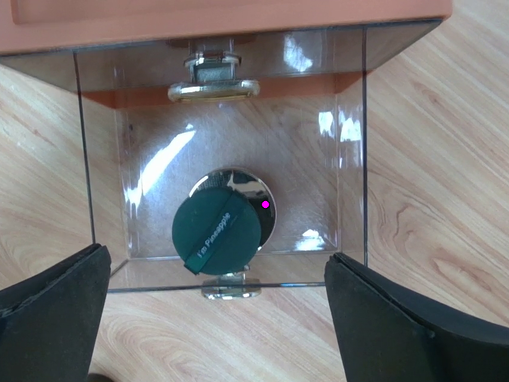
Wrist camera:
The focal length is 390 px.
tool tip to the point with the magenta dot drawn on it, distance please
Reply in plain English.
The gap between the jaw tips and the point with the magenta dot drawn on it is about 8.6 cm.
